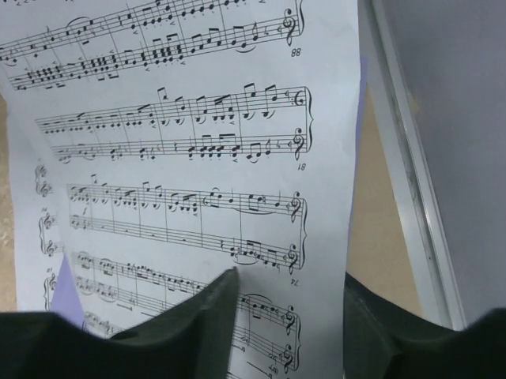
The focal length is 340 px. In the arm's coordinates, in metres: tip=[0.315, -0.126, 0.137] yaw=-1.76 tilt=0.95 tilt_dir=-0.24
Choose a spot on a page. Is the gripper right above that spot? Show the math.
Page: at (182, 100)
Going straight down, the gripper lands at: (284, 278)
Error right in the image ~ -0.043 m
Error up in the image ~ 0.072 m
Image right, in the arm's axes = (cos(yaw), sin(yaw)) = (cos(-1.76), sin(-1.76)) = (-0.188, -0.982)
Image up, in the arm's axes = (-sin(yaw), cos(yaw)) = (0.982, -0.188)
Move = error right * image right + error up * image up = -0.043 * (-0.188, -0.982) + 0.072 * (0.982, -0.188) = (0.079, 0.029) m
Target = tip + move = (0.315, -0.126) + (0.079, 0.029) = (0.394, -0.097) m
Distance to move = sqrt(0.079**2 + 0.029**2) = 0.084 m
Lined up (within 0.02 m)? 0.084 >= 0.02, so no
